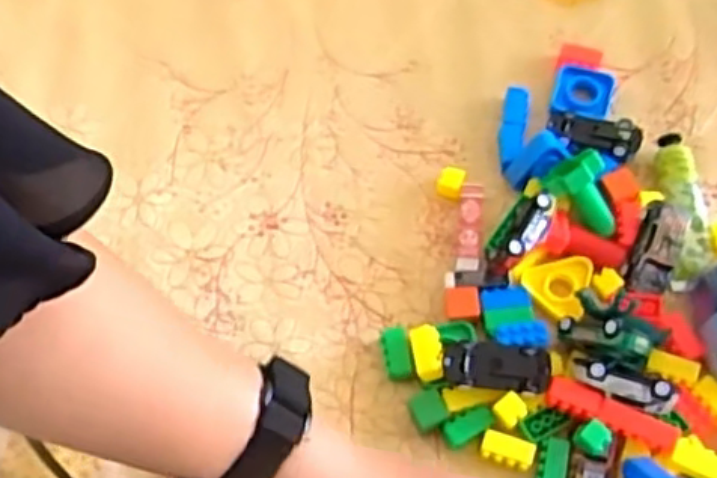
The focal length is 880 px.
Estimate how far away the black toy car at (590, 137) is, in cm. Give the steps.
Endpoints: (548, 120), (640, 146)
Physical span ≈ 7.0 cm
Span in the image = √((640 − 548)² + (146 − 120)²) = 96 px
Distance from the camera = focal length × physical span / span in the image = 880 × 7.0 / 96 = 64.2 cm
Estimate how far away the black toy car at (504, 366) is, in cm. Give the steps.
Endpoints: (443, 360), (552, 371)
Physical span ≈ 6.8 cm
Span in the image = √((552 − 443)² + (371 − 360)²) = 110 px
Distance from the camera = focal length × physical span / span in the image = 880 × 6.8 / 110 = 54.4 cm
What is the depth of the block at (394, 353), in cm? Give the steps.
Endpoints: (391, 327), (402, 381)
Physical span ≈ 3.6 cm
Span in the image = √((402 − 391)² + (381 − 327)²) = 55 px
Distance from the camera = focal length × physical span / span in the image = 880 × 3.6 / 55 = 57.6 cm
